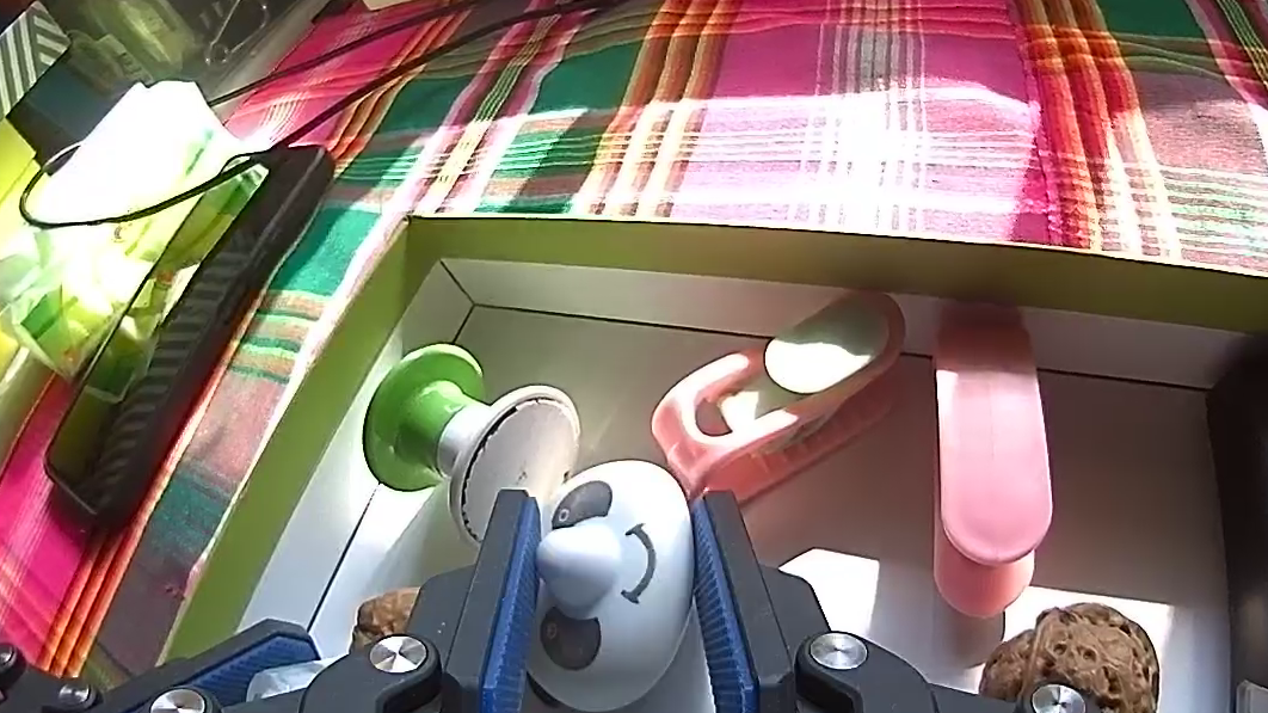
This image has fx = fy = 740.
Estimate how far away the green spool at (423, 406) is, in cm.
15.2
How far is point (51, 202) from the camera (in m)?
0.254
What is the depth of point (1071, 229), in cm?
14.3
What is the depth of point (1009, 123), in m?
0.168
